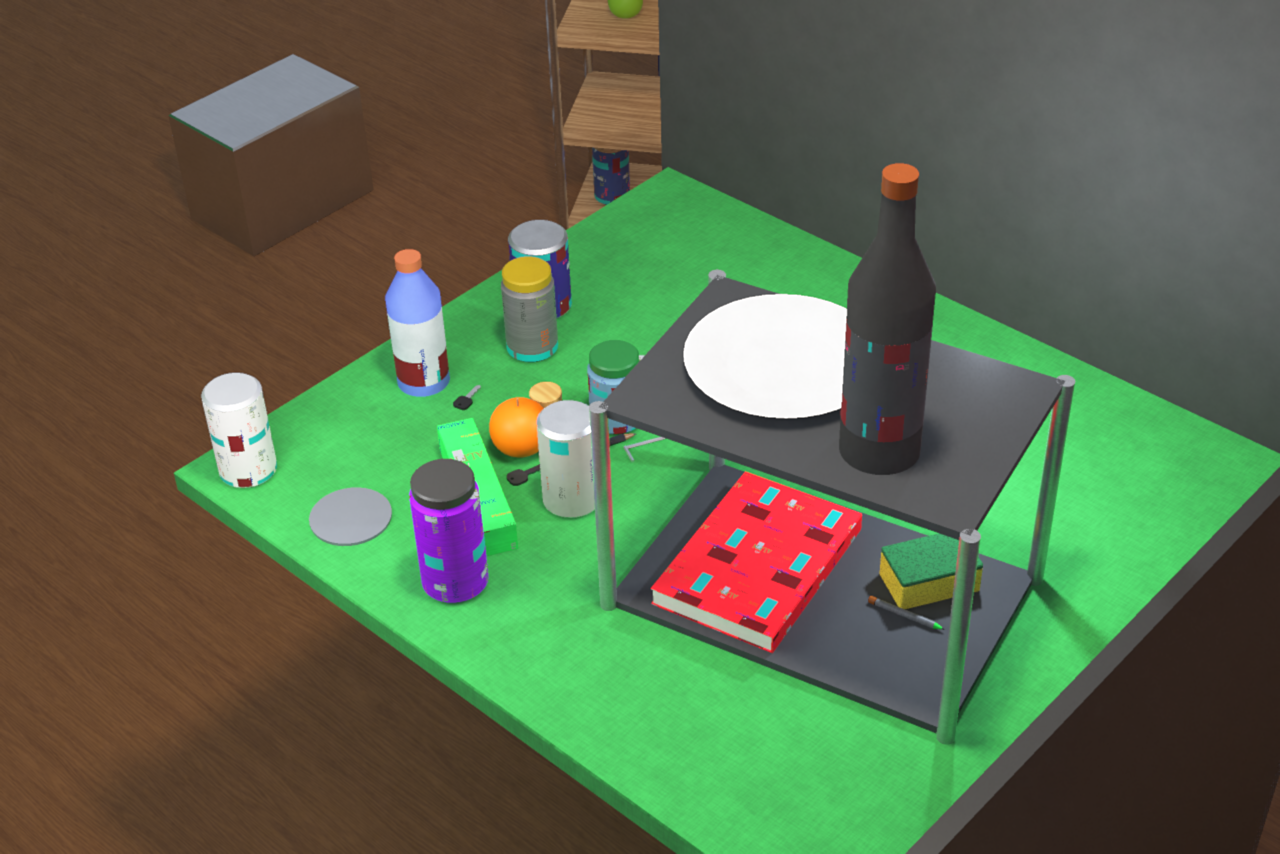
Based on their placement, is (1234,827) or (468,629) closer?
(468,629)

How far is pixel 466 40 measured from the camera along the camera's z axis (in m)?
4.661

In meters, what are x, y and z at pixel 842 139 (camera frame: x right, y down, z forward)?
(0.256, -0.364, 2.342)

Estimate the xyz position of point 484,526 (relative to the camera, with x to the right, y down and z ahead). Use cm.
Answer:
(-16.8, 10.7, 199.8)

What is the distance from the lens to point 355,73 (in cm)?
454.8

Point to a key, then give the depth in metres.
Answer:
[521,475], 2.111 metres

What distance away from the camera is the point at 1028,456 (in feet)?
6.952

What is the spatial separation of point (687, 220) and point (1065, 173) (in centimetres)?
57.0

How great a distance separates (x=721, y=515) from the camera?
2.009 m

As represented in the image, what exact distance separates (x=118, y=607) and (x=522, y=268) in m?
1.310

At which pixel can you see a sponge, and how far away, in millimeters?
(922, 570), 1913 millimeters

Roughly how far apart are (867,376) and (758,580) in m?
0.374

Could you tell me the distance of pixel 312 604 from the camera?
316.2 centimetres

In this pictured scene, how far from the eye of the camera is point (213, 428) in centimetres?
206.0

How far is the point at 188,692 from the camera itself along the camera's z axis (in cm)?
301.7

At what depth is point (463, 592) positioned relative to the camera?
6.400 ft

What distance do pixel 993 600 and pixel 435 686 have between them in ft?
4.299

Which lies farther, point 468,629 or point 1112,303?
point 1112,303

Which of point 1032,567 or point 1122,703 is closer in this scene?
point 1122,703
